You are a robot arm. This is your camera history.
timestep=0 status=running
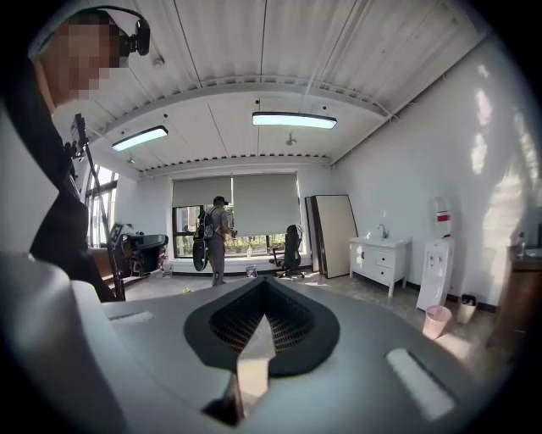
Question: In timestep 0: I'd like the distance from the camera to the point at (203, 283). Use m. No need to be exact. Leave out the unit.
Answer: 2.4

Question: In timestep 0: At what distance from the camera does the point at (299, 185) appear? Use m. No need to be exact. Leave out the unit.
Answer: 3.3

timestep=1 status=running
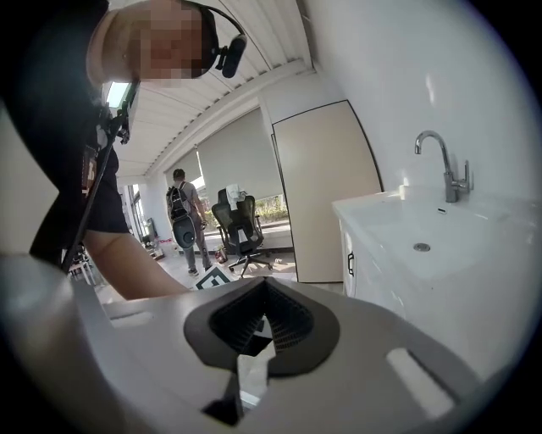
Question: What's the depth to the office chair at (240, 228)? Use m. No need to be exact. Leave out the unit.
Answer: 1.5

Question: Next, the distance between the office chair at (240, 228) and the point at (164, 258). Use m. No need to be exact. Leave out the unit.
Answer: 3.6

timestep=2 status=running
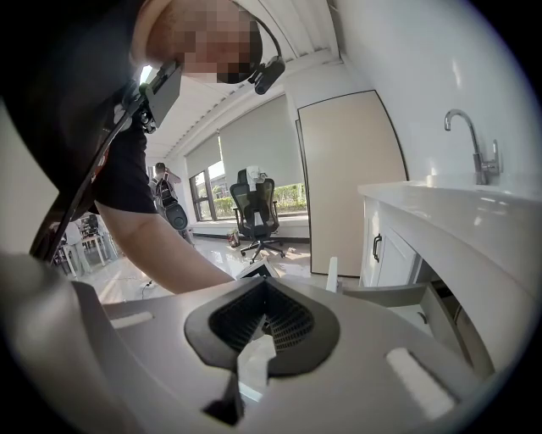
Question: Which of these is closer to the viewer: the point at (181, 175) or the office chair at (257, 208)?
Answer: office chair at (257, 208)

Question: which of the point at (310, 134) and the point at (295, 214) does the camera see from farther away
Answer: point at (295, 214)

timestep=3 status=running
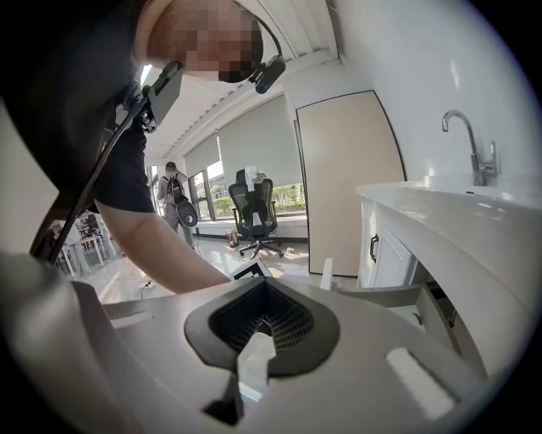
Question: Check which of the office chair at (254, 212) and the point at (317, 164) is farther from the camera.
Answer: office chair at (254, 212)

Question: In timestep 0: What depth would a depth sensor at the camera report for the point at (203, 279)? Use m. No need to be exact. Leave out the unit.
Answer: 2.7

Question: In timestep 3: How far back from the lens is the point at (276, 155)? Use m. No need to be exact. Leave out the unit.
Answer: 2.1

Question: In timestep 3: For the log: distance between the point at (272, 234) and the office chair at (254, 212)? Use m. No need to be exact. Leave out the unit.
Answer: 0.8

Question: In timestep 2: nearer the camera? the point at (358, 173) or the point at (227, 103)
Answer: point at (358, 173)

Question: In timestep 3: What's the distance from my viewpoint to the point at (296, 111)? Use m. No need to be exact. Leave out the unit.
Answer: 1.2

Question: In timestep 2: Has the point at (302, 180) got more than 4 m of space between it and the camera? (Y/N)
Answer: N

